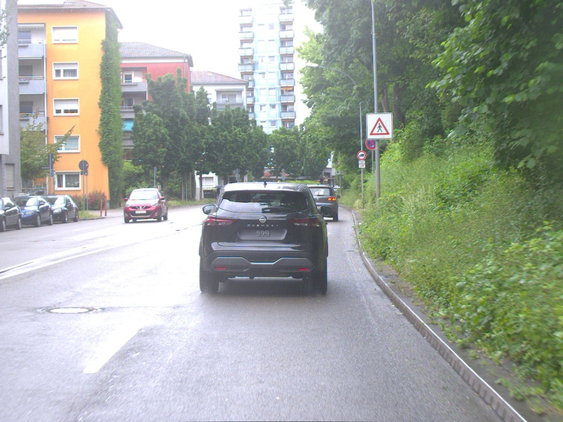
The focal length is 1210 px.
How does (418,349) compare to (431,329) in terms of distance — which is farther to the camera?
(431,329)

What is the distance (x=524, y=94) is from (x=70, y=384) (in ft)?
16.2

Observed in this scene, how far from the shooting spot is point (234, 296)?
16.8m

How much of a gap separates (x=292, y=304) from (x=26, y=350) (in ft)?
17.5

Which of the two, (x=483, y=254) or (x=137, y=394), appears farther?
(x=483, y=254)

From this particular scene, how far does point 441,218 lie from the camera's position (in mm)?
20487

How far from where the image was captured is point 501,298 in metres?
8.84

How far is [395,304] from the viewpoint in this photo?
15943 mm

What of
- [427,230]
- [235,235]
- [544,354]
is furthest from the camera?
[427,230]

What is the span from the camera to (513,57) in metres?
11.3

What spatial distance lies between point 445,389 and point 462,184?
50.0 ft

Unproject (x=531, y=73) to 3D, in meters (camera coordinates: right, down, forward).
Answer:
(2.31, -1.26, 11.14)

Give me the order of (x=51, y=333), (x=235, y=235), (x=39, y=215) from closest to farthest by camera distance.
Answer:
1. (x=51, y=333)
2. (x=235, y=235)
3. (x=39, y=215)

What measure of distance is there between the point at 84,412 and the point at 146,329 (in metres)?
4.80

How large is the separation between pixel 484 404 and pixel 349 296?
8724mm

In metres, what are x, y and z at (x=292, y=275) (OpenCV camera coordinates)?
(0.14, 0.85, 16.00)

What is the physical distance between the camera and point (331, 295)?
16093 millimetres

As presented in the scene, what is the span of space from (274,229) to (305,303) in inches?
41.2

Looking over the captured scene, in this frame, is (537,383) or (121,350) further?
(121,350)

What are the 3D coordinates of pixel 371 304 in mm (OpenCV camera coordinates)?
(1186, 1228, 15967)

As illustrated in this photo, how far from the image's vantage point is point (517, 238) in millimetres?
12315

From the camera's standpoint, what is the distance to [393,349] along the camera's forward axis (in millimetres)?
11364

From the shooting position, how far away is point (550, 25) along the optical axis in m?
10.9
